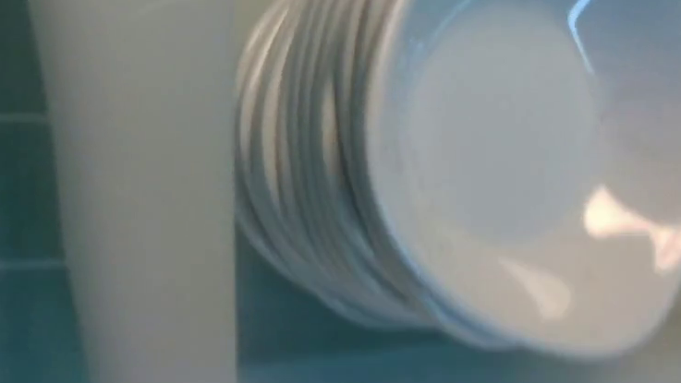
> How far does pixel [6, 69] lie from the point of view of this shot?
About 261mm.
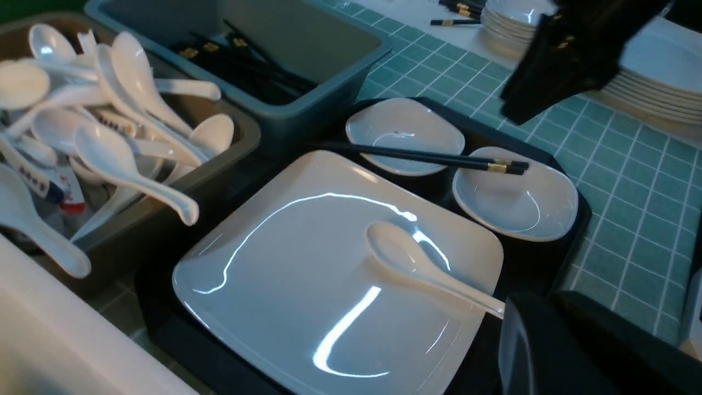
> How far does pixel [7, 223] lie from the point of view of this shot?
About 357mm.
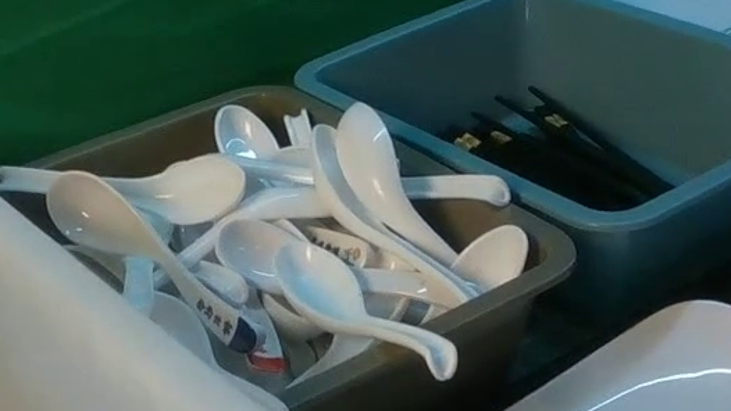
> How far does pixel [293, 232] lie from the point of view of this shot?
About 674mm.
